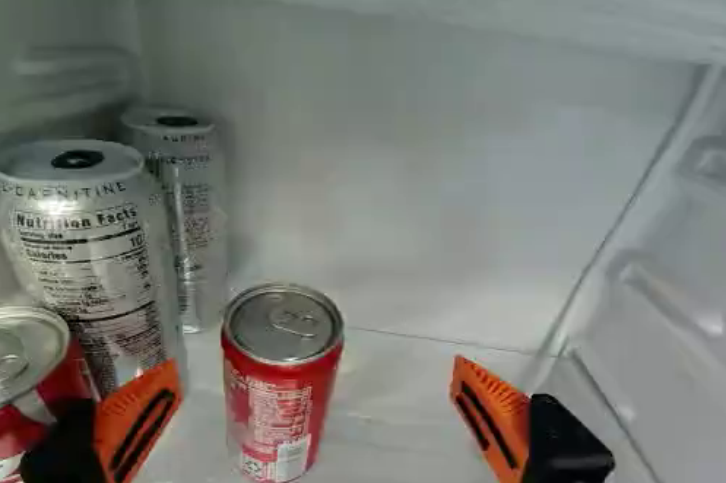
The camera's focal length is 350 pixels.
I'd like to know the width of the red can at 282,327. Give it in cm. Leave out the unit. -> 4.9
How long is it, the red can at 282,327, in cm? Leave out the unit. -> 11.2
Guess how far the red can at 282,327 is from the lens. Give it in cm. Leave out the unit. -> 15.5
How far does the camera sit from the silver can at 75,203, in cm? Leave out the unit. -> 12.9
